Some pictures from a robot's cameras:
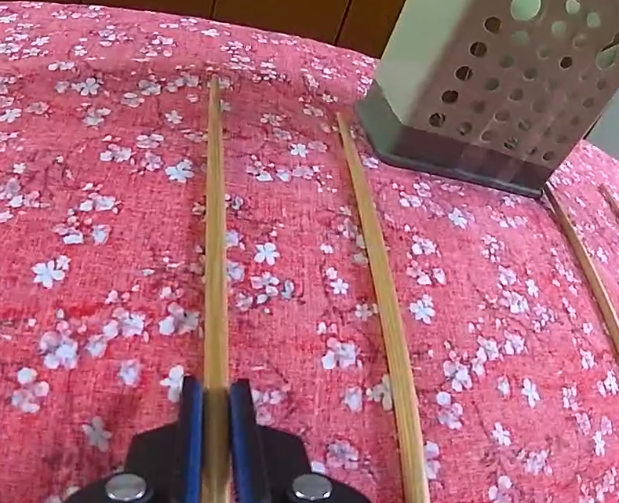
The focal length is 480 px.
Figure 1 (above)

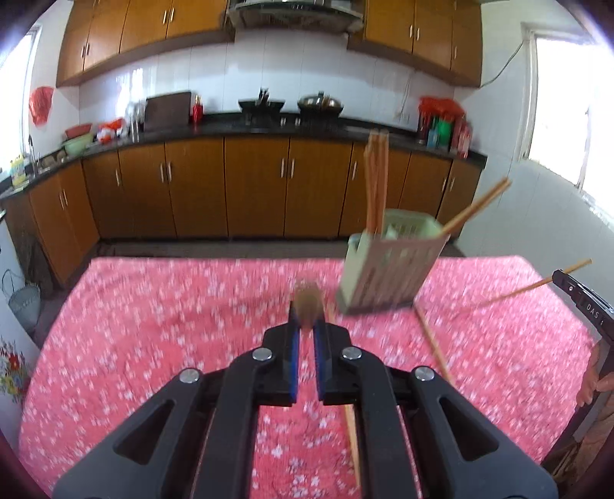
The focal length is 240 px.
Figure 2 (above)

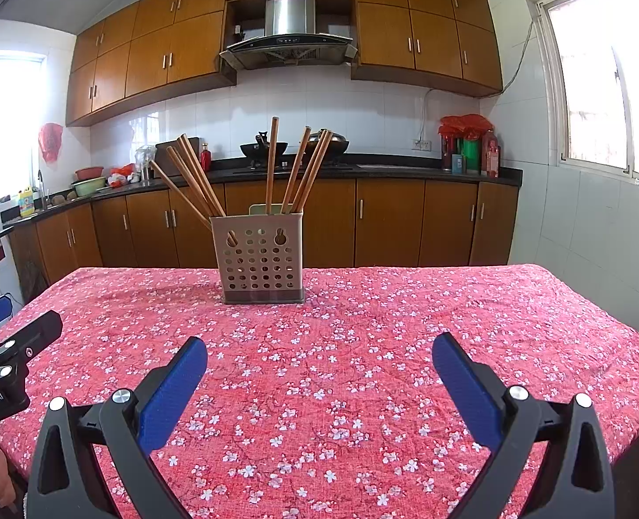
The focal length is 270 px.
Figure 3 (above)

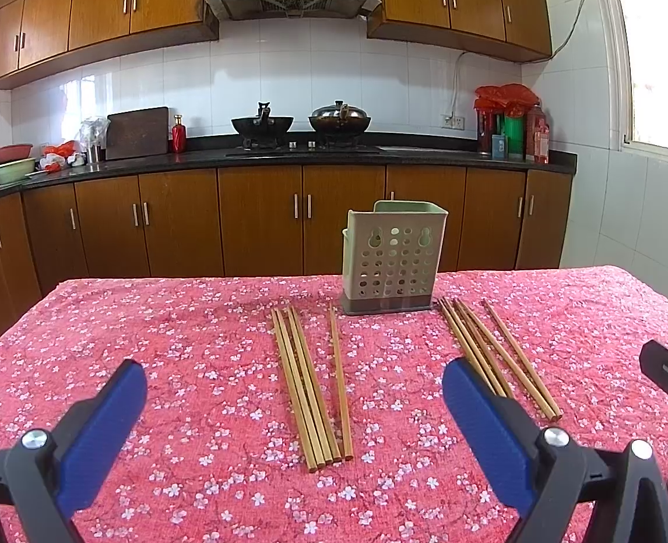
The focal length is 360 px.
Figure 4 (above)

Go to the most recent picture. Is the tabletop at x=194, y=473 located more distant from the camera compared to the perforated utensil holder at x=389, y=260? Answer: no
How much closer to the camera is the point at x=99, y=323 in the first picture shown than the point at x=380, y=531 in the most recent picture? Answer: 2.7 inches
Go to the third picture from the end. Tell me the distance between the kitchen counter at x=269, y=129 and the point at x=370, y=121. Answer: 39.5 inches
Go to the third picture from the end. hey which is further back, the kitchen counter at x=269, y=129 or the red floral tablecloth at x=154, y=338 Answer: the kitchen counter
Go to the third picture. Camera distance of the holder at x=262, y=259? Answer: 15.5 inches
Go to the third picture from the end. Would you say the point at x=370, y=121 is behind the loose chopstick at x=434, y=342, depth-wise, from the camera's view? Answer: yes
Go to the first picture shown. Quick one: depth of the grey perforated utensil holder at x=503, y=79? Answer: 8.5 inches
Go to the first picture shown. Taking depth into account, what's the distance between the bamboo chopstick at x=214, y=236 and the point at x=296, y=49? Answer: 7.6 inches
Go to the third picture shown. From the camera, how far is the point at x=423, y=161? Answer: 77.4 inches
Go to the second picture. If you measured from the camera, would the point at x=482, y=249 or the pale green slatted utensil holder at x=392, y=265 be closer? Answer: the pale green slatted utensil holder at x=392, y=265
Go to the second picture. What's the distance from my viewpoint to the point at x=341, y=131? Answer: 55.2 inches
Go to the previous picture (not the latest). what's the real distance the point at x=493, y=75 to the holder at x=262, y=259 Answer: 85.4 inches
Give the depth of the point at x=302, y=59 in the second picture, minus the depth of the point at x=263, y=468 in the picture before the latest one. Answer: 48.2 inches
